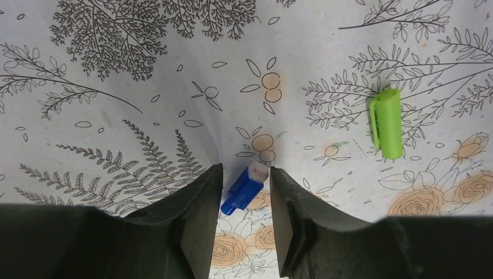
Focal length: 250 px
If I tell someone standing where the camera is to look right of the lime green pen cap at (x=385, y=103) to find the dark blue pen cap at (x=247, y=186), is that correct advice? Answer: No.
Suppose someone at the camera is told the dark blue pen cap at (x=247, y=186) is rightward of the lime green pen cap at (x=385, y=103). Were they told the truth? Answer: No.
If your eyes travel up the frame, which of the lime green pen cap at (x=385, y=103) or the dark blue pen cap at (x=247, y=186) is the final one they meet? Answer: The lime green pen cap.
